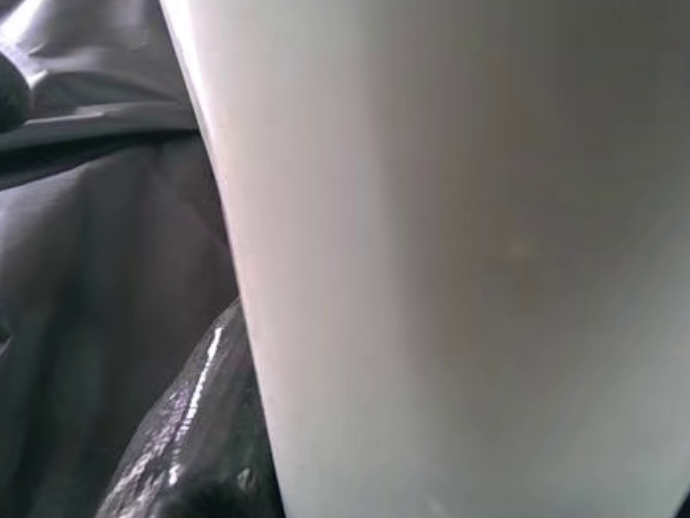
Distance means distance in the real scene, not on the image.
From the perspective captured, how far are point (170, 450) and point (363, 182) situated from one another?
0.032 m

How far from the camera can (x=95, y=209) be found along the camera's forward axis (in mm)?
248

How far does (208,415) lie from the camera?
63mm

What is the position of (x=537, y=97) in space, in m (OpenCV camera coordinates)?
(0.013, -0.011, 0.043)

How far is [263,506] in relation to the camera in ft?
0.197

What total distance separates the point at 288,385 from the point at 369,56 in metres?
0.029

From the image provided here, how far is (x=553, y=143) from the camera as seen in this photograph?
0.144 ft

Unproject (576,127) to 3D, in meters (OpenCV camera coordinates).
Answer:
(0.016, -0.009, 0.043)

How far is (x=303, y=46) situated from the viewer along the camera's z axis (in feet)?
0.150

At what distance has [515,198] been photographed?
0.047 m

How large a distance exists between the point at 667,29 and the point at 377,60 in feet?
0.063

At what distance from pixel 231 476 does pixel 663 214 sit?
0.042 metres

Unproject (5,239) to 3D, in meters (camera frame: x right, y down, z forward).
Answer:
(-0.117, -0.007, 0.227)

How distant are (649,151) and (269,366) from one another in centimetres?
3.6

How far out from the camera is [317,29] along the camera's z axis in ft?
0.146

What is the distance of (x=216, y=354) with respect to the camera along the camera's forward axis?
0.227ft

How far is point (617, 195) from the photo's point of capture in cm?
4.5
